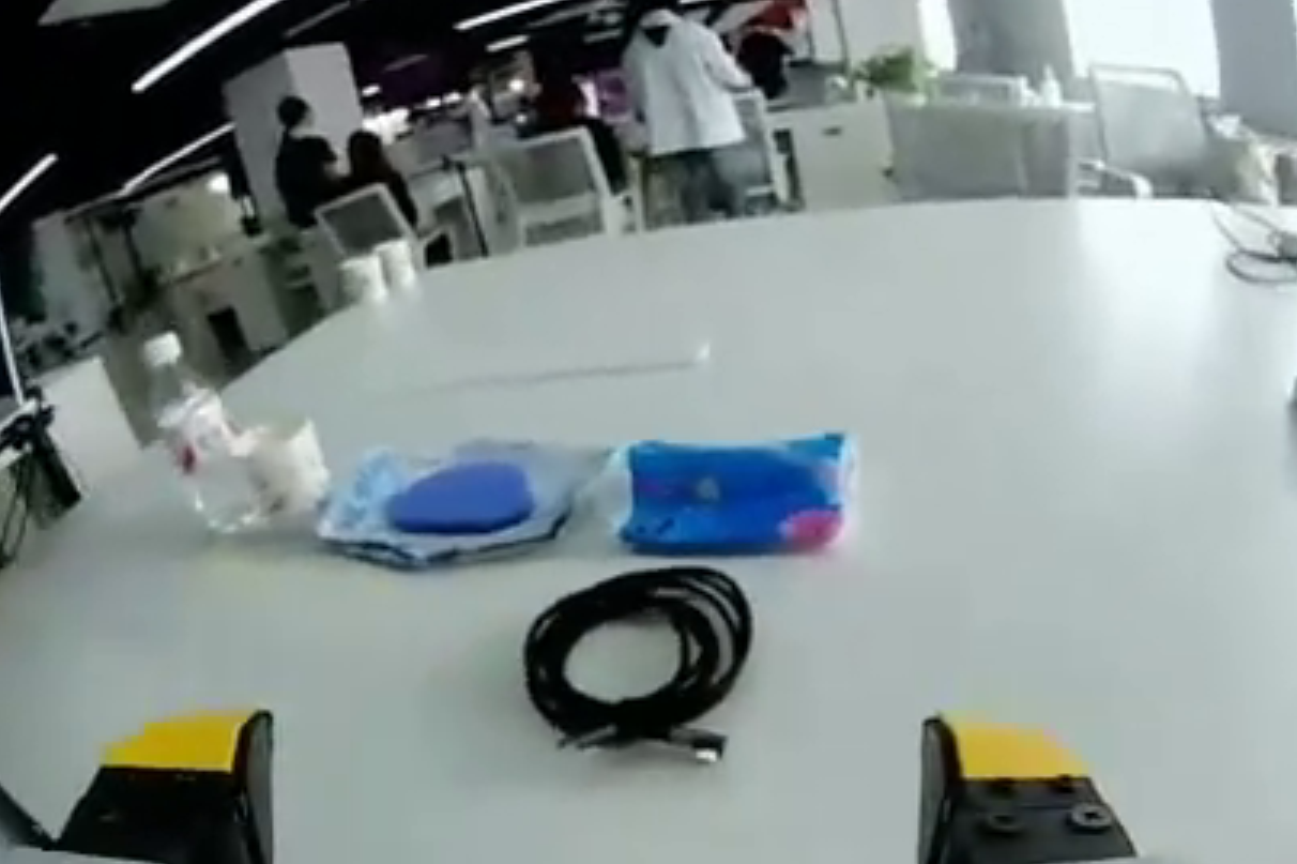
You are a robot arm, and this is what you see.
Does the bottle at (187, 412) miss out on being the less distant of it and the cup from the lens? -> no
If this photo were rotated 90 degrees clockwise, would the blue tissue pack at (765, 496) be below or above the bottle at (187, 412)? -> below
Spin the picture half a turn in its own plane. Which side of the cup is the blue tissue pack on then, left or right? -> left
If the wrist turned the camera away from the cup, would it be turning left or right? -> right
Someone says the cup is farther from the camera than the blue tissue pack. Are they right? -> yes
